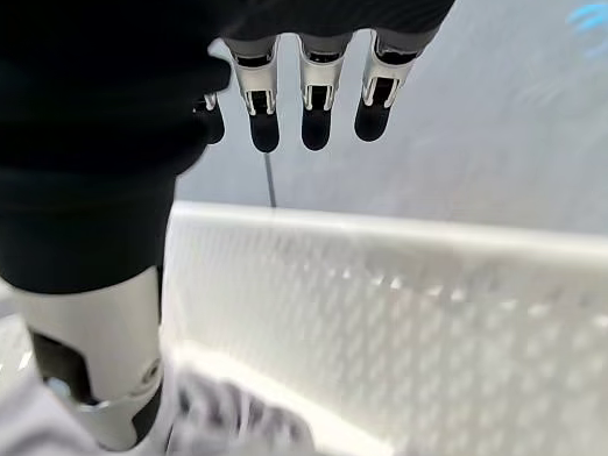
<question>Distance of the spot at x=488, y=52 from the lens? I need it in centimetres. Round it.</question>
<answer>34</answer>
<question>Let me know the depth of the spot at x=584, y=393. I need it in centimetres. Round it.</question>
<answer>17</answer>
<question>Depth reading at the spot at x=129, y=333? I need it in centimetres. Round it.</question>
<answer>7</answer>
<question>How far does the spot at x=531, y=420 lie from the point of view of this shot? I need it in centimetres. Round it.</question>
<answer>18</answer>
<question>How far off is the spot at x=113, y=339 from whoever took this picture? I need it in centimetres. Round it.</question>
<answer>7</answer>
